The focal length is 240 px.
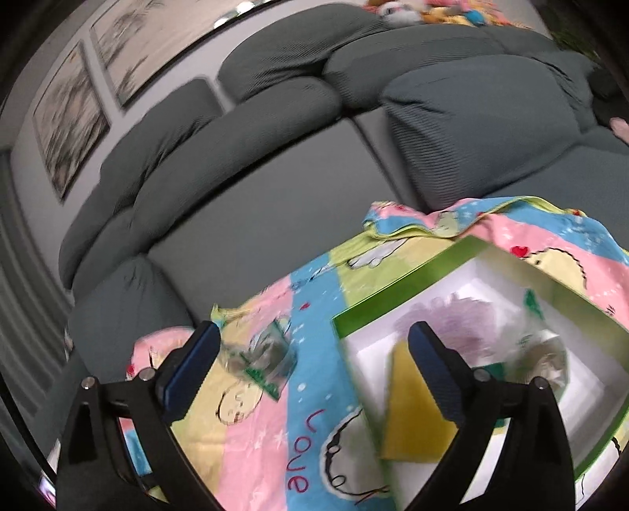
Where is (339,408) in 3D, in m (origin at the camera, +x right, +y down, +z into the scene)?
(0.027, 0.178, 0.242)

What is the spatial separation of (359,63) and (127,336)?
1.025 metres

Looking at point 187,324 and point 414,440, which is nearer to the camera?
point 414,440

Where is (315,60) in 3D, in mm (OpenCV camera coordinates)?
(-3, -585, 545)

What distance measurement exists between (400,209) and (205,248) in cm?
56.2

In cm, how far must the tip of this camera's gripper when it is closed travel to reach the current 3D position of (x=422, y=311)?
16.2

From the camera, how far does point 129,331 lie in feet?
1.749

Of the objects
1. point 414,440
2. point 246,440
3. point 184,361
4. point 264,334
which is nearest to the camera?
point 184,361

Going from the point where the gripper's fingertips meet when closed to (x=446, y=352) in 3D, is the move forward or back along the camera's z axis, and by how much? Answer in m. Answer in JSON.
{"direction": "back", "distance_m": 0.049}

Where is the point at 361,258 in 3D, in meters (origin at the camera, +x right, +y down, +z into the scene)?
(0.100, 0.003, 0.533)

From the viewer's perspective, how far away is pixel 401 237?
1.622 ft

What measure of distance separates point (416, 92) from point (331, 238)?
17.02 inches

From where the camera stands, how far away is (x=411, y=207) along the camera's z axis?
0.628m

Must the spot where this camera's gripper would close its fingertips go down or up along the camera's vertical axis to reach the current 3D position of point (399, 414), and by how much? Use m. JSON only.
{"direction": "down", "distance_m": 0.068}

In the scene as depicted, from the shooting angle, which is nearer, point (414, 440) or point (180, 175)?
point (414, 440)

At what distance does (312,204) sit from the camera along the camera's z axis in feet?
2.084

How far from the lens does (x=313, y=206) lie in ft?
2.088

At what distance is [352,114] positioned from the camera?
600 mm

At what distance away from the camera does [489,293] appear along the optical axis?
251 millimetres

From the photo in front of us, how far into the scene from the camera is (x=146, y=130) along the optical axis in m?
0.593

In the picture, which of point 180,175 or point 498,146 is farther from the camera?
point 180,175

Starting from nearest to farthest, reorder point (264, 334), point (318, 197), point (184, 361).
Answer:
point (184, 361) → point (264, 334) → point (318, 197)

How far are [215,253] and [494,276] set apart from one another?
2.230 ft

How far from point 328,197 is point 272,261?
23.5cm

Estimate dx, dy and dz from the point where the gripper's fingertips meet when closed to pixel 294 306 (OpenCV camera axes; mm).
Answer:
(-49, 72, 393)

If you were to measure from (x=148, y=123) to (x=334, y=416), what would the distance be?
37.78 inches

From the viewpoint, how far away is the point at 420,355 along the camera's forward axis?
93 millimetres
